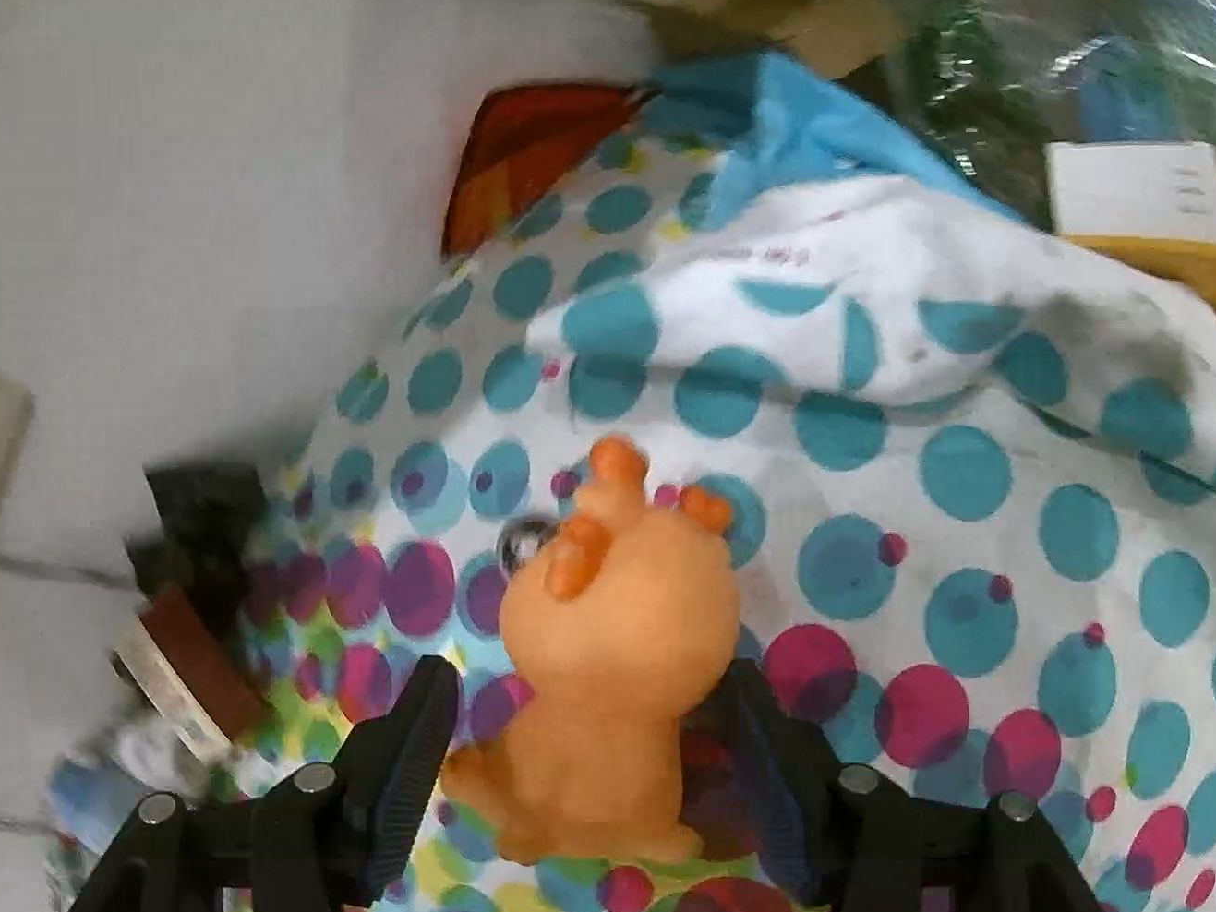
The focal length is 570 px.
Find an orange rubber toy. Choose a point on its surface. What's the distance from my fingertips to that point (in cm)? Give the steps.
Where the fingertips would meet: at (588, 670), depth: about 12.9 cm
Orange rubber toy: at (620, 620), depth: about 10.3 cm
Forward = object depth - fingertip depth = 10.3 - 12.9 = -2.6 cm
Right of the fingertips: about 0.6 cm
Down from the fingertips: about -1.7 cm
Distance = sqrt(forward^2 + right^2 + down^2) = sqrt((-2.6)^2 + 0.6^2 + (-1.7)^2) = 3.2 cm
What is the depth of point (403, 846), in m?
0.078
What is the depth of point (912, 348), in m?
0.096
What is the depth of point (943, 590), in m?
0.111
